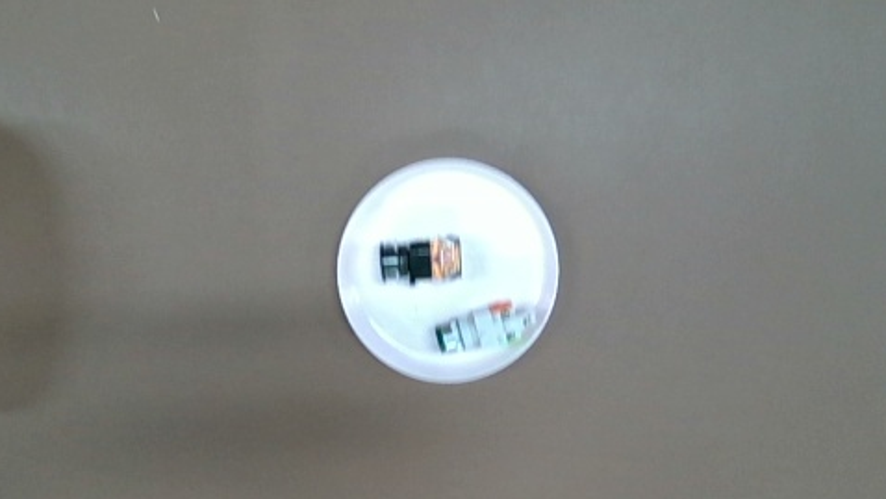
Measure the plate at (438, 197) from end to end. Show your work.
Real span ≈ 18.9 cm
Edges: (448, 158), (448, 383)
Span in the image = 383 − 158 = 225 px
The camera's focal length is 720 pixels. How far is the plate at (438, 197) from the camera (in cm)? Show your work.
Depth = focal length × real span / span in the image = 720 × 18.9 / 225 = 60.5 cm
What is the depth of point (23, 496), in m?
0.669
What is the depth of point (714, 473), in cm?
64.0
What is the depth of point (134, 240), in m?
0.622
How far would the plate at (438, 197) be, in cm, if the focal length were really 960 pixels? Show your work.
Depth = focal length × real span / span in the image = 960 × 18.9 / 225 = 80.6 cm
